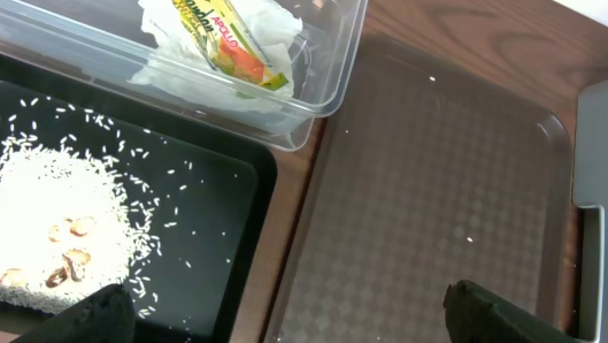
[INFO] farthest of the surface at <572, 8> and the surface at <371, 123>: surface at <572, 8>
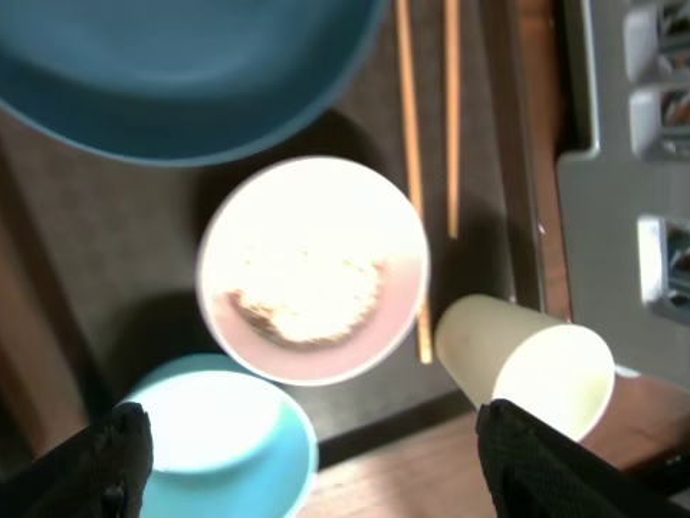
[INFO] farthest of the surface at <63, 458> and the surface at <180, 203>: surface at <180, 203>
